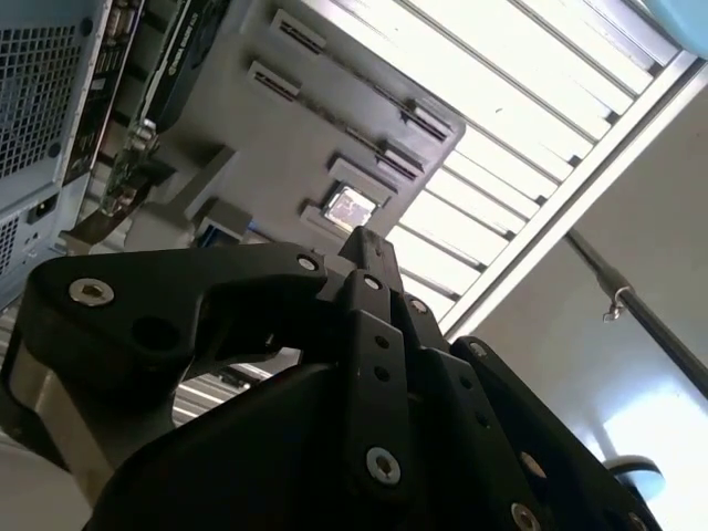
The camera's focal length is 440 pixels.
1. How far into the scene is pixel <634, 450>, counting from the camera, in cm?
163.3
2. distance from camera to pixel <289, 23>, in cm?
28.4
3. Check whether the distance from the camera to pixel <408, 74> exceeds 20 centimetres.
yep
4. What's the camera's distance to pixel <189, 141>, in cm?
34.1
